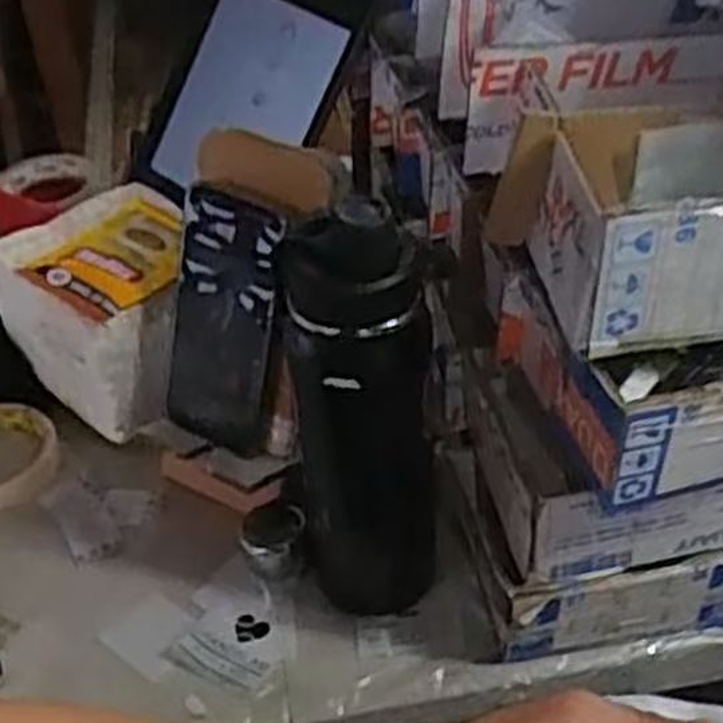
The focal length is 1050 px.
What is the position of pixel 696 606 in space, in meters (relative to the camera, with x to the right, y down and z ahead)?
(0.205, 0.150, 0.618)

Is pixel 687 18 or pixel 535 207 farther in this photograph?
pixel 687 18

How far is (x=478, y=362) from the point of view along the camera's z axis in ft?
2.085

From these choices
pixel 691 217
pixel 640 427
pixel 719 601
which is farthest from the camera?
pixel 719 601

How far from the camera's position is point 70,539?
737mm

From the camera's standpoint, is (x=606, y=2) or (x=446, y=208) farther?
(x=446, y=208)

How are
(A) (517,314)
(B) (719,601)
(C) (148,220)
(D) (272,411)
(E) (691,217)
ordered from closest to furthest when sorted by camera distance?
(E) (691,217), (A) (517,314), (B) (719,601), (D) (272,411), (C) (148,220)

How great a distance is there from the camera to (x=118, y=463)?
78.2cm

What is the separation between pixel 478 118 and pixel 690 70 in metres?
0.115

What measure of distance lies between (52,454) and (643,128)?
501 millimetres

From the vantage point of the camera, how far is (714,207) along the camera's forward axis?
42.3 cm

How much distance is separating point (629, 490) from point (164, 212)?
43.5cm

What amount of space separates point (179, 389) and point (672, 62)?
1.773 feet

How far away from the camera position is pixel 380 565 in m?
0.681

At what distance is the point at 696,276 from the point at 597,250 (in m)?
0.048

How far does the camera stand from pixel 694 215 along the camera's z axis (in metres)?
0.421

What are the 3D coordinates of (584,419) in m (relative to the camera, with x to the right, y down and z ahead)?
(0.113, 0.029, 0.524)

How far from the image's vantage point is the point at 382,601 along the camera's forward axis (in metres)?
0.683

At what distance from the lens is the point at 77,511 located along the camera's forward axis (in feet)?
2.463

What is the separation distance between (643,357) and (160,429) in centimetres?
37.4

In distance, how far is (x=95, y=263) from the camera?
0.754 metres

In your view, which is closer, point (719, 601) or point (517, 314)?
point (517, 314)

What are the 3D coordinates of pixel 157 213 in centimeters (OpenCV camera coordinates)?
(-14.8, -10.8, 79.5)
